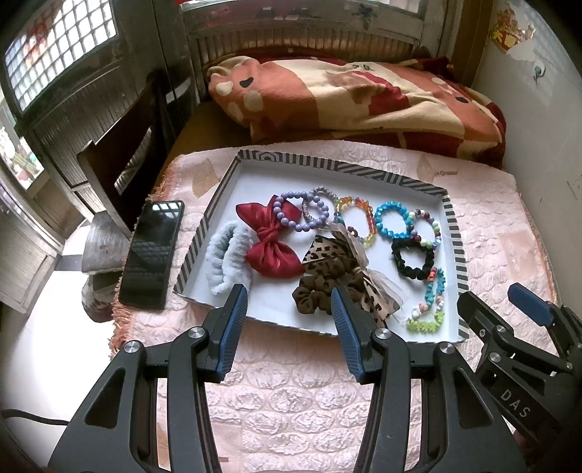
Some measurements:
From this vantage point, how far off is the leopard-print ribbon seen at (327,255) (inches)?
Around 10.1 in.
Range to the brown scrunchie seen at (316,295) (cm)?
Around 21.0 cm.
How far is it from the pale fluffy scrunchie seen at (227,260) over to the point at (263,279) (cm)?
Around 5.1 cm.
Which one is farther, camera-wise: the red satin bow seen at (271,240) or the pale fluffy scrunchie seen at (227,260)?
The red satin bow.
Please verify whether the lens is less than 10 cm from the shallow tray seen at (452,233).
No.
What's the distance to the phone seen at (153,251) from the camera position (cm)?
Around 25.8 cm.
